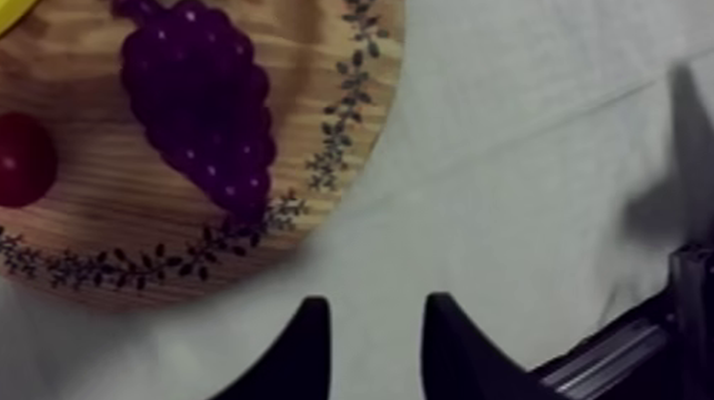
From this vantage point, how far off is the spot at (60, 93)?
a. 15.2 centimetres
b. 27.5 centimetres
b
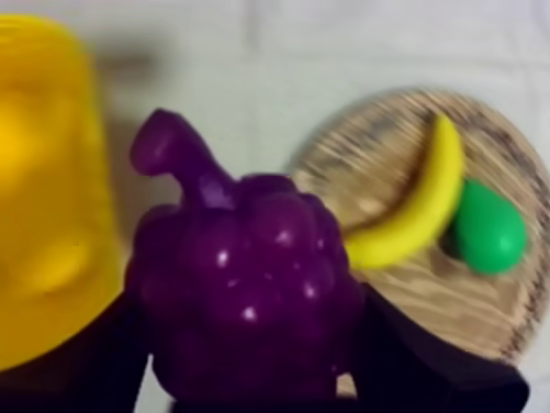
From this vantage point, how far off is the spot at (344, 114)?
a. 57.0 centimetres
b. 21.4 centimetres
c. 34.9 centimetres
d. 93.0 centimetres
c
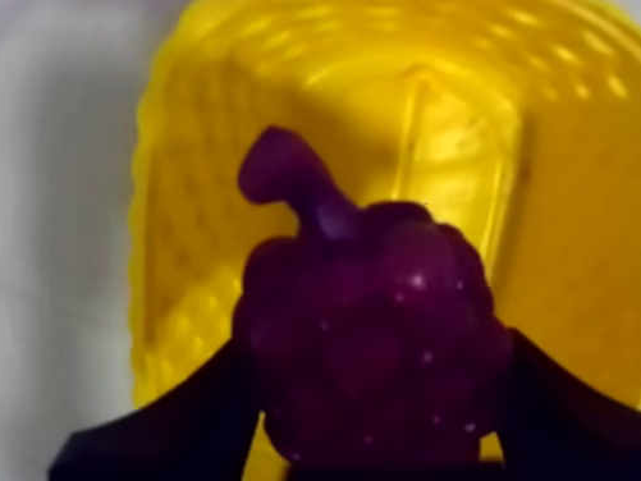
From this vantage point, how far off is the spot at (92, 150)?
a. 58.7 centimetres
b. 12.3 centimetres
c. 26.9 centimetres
c
